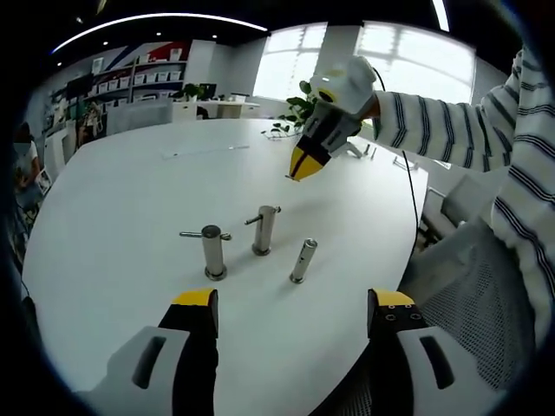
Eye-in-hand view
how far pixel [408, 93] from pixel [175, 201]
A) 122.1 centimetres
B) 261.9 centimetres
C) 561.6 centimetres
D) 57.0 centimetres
B
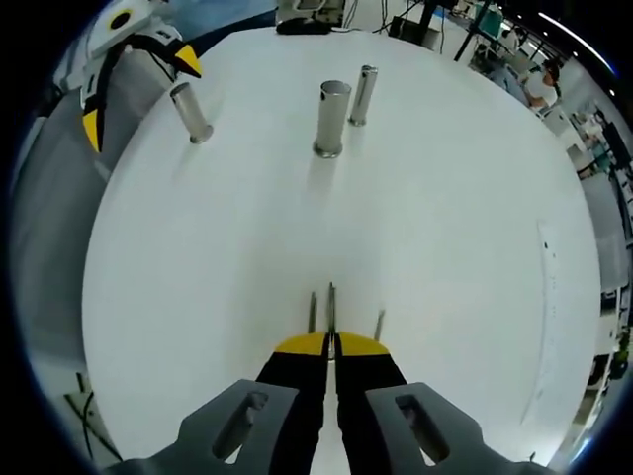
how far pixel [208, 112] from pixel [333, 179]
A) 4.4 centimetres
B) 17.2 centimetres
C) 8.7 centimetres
B
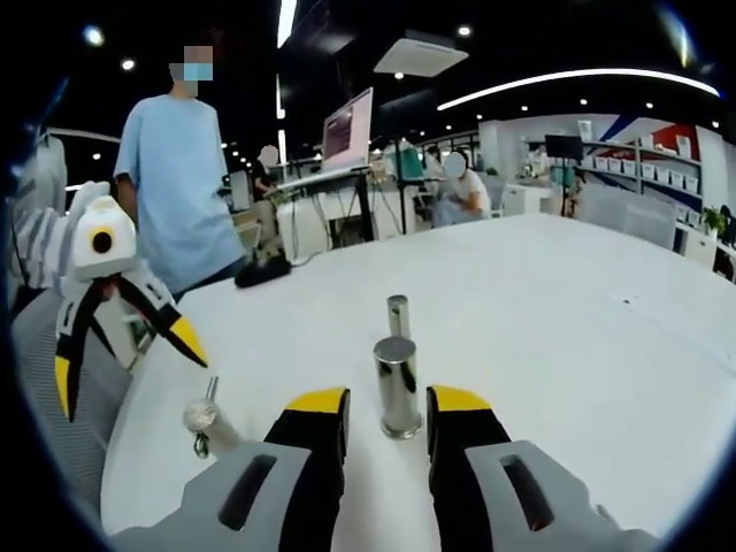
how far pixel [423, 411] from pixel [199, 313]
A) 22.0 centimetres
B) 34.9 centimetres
B
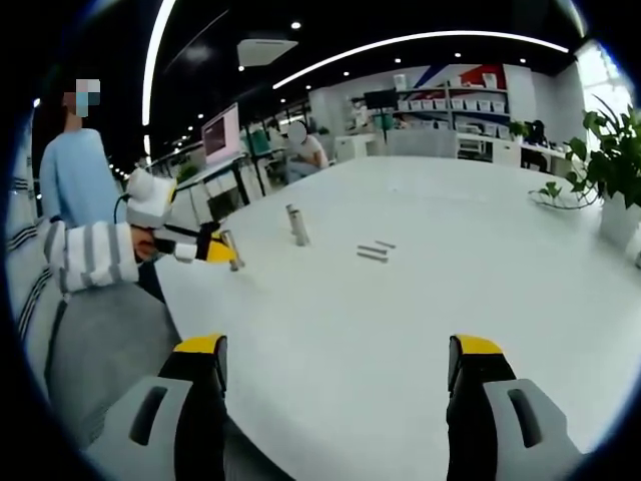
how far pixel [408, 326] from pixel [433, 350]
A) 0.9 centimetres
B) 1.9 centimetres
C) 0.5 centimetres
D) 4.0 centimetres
D
